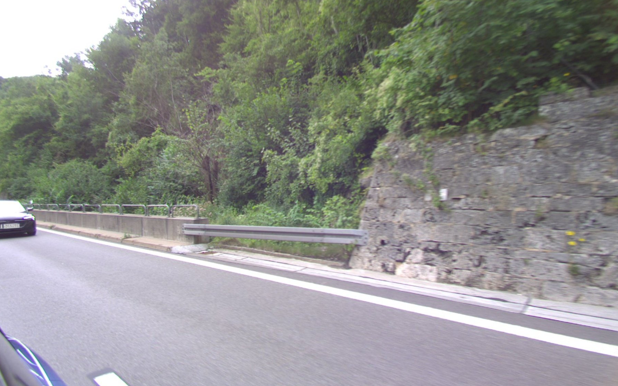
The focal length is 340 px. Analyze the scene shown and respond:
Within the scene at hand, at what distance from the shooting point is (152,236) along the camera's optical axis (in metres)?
11.9

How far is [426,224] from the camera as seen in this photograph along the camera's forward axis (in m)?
6.20

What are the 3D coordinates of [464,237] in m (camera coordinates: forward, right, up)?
(5.62, 2.57, -0.72)

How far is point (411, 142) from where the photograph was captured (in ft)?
22.7

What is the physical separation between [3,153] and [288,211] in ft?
181

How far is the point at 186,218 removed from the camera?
1261 cm

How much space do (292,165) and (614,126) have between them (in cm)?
835

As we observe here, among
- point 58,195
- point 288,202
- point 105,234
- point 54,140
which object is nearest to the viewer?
point 288,202

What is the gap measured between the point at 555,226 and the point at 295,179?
336 inches

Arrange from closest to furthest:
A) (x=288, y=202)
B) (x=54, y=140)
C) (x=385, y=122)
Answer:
(x=385, y=122), (x=288, y=202), (x=54, y=140)

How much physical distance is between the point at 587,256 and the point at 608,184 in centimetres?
100

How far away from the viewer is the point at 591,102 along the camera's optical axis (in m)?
5.04

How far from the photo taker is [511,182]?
5.45 meters

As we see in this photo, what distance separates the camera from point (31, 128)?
48845 mm

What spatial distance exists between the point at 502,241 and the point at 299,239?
13.1 feet

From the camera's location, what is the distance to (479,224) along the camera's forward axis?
5.55 metres

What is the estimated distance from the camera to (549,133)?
17.3 ft

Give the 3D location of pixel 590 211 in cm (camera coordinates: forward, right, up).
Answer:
(470, 389, -25)

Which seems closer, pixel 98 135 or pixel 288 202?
pixel 288 202

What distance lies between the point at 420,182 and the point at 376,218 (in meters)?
1.11

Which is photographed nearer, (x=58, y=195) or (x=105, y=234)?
(x=105, y=234)

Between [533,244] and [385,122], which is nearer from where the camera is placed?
[533,244]

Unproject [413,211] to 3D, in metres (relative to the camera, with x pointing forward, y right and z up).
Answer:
(6.38, 1.96, -0.34)
